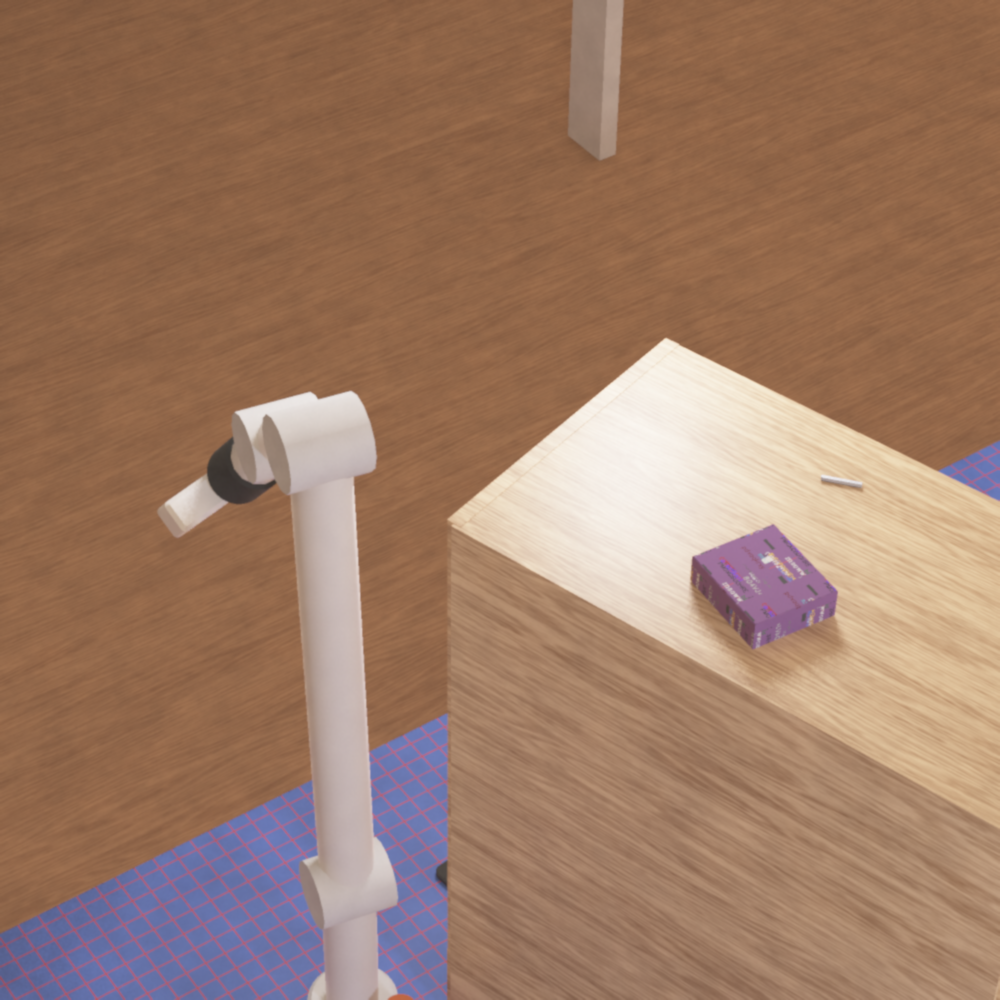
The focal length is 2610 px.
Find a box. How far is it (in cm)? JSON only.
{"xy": [763, 586], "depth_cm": 195.5}
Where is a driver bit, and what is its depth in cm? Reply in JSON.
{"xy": [841, 481], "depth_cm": 207.9}
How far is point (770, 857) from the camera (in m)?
2.005
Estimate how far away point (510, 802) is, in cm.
219.8
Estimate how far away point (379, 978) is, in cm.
245.4
